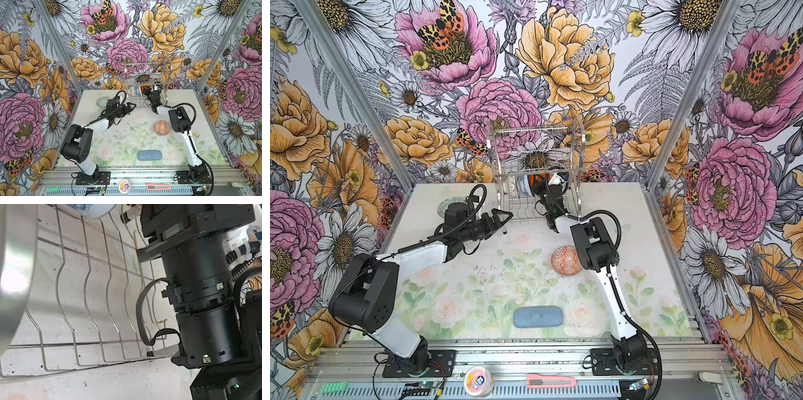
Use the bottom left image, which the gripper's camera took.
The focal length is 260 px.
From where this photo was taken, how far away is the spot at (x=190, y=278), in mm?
227 mm
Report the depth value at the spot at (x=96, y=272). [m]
0.361 m
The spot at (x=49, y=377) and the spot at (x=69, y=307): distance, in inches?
3.2 in
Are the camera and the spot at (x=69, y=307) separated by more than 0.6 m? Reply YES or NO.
NO
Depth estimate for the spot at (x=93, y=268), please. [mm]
360 mm
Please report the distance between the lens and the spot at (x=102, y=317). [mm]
345 mm
